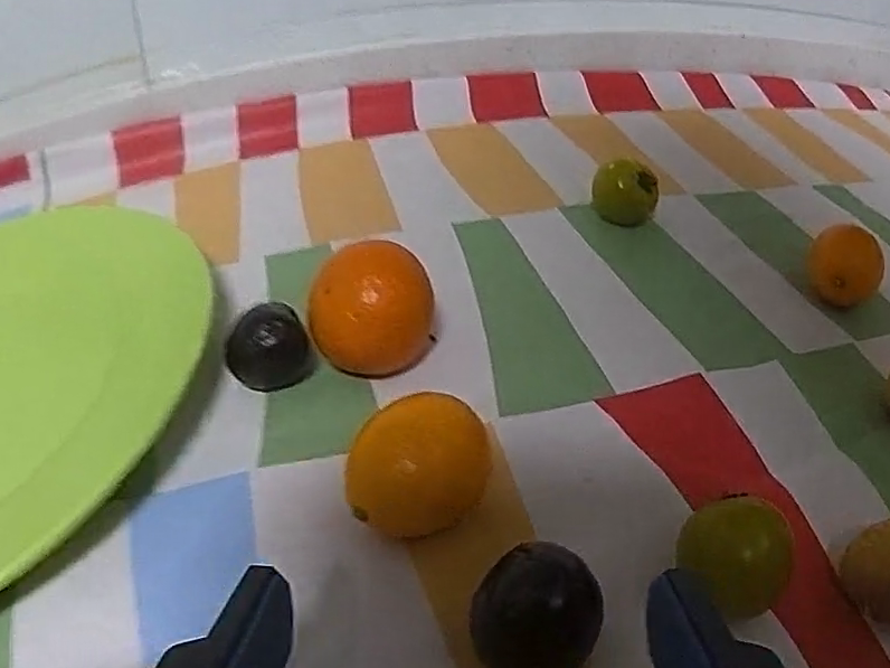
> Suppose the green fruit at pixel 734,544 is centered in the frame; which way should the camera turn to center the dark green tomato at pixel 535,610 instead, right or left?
left
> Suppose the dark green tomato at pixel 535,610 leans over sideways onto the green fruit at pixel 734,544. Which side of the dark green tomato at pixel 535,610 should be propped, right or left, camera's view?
right
